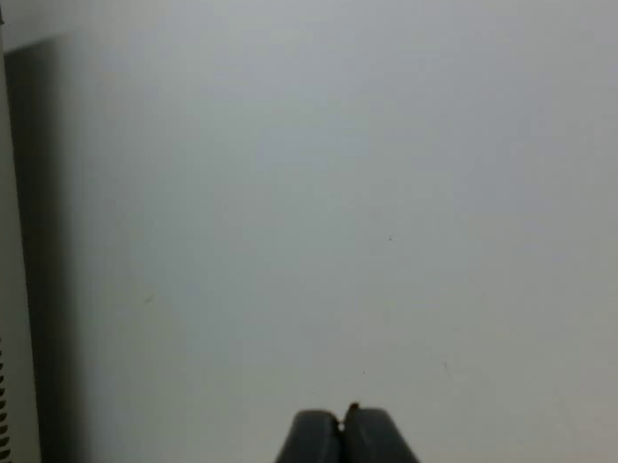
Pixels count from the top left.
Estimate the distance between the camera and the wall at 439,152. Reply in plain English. Maybe 72.4 centimeters.
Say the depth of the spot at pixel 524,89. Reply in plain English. It's about 66.6 centimeters away.
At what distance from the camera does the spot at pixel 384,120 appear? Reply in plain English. 76.0 centimeters.
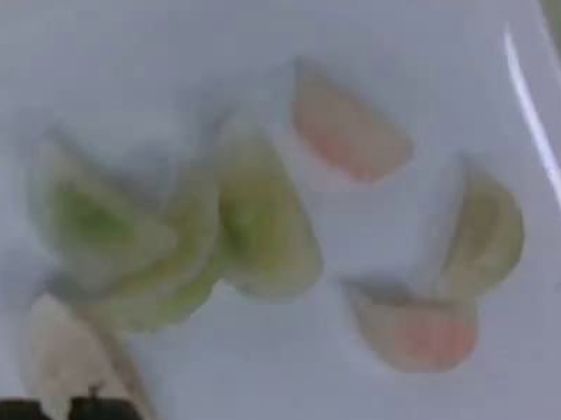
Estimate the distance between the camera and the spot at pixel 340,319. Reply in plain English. Maybe 42.2 centimeters.
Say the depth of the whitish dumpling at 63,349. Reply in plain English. It's about 36.0 centimeters away.
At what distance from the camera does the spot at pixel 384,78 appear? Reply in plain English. 44.5 centimeters.
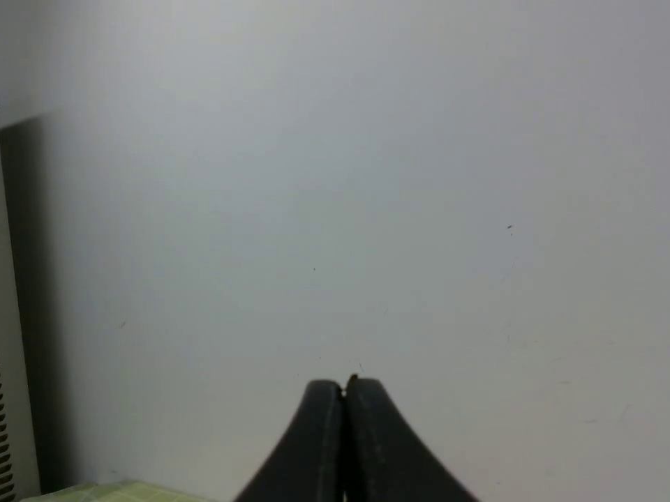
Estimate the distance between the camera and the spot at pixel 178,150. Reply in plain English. Maybe 88.9 centimeters.
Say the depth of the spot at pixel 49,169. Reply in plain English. It's about 106.4 centimeters away.
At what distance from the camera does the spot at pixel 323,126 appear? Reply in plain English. 74.9 centimeters.
